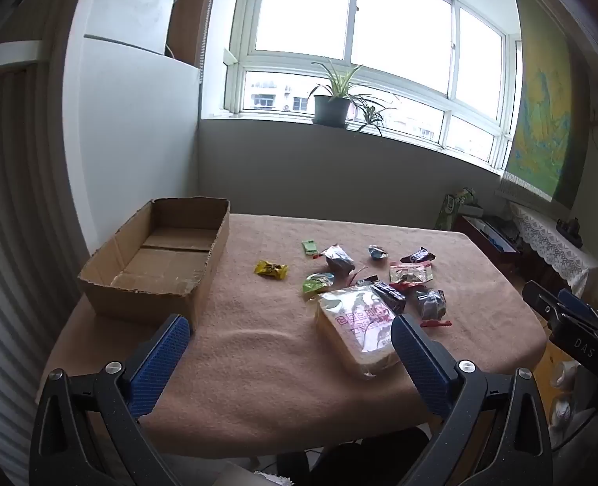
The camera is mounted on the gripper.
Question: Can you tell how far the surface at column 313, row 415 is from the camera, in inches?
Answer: 7.2

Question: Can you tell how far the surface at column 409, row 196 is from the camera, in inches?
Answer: 39.0

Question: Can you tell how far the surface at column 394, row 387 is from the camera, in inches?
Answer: 8.3

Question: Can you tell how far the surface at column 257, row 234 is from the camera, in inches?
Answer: 17.8

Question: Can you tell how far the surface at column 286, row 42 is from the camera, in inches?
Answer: 46.7

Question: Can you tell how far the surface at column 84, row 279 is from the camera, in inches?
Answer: 7.7

